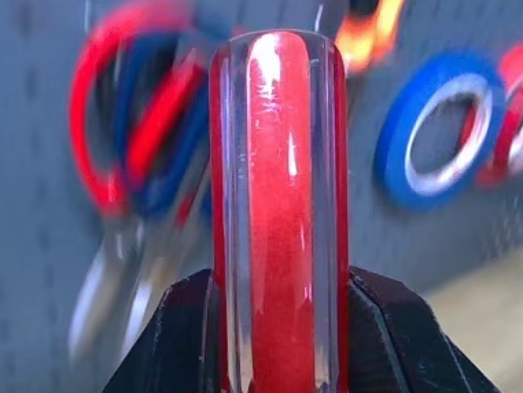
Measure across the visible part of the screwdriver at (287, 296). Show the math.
Real span ≈ 2.1 cm
Endpoints: (223, 298), (346, 295)
Apparent span = √((346 - 223)² + (298 - 295)²) = 123 px
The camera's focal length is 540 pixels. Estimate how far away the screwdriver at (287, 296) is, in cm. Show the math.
Distance from the camera = focal length × real span / apparent span = 540 × 2.1 / 123 = 9.2 cm
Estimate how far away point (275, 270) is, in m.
0.088
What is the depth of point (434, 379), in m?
0.068
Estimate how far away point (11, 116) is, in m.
0.205
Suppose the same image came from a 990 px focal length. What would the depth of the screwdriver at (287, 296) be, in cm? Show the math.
Distance from the camera = focal length × real span / apparent span = 990 × 2.1 / 123 = 16.9 cm
